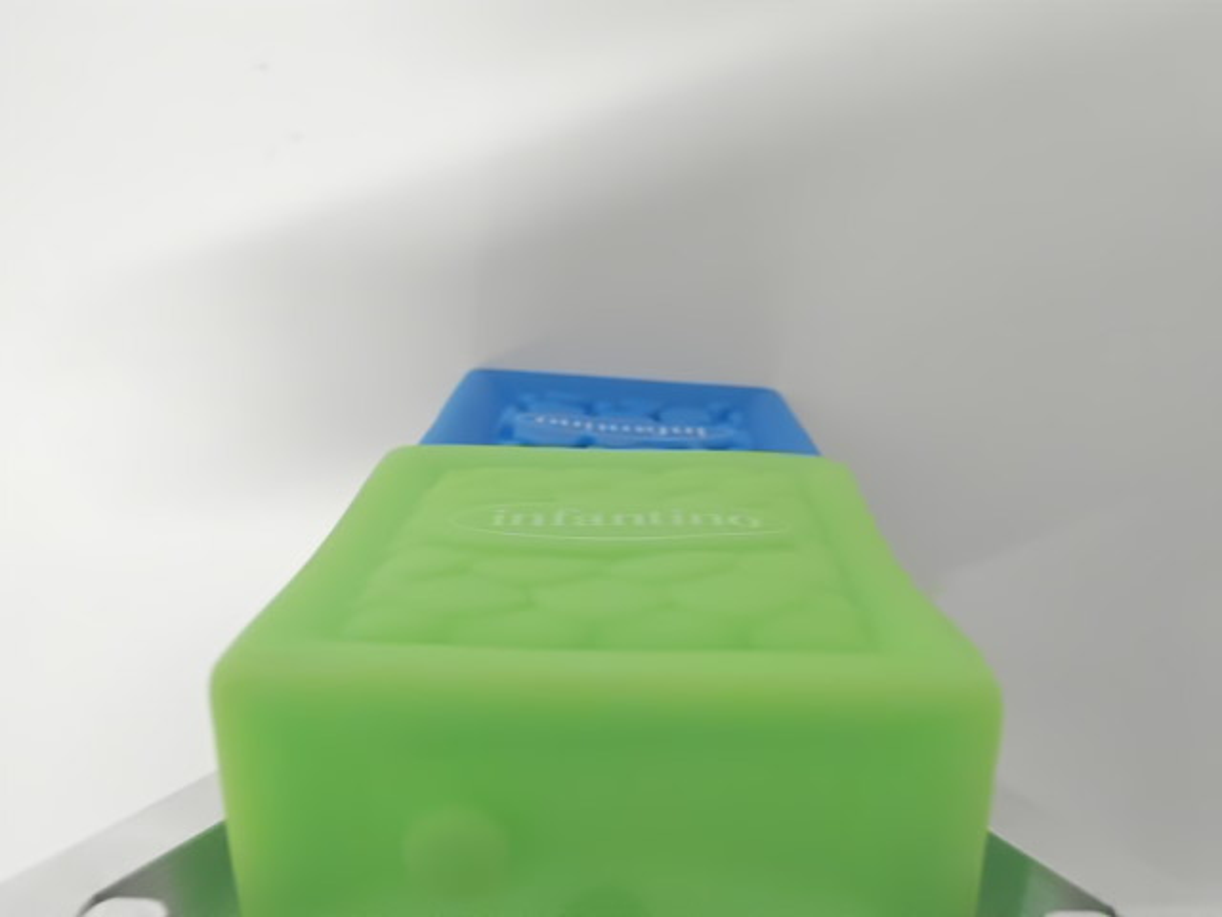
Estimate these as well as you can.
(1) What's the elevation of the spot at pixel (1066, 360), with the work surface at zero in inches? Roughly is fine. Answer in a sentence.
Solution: The spot at pixel (1066, 360) is 0 inches above the work surface.
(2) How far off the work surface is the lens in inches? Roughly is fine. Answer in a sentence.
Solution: The lens's height over the work surface is 6 inches.
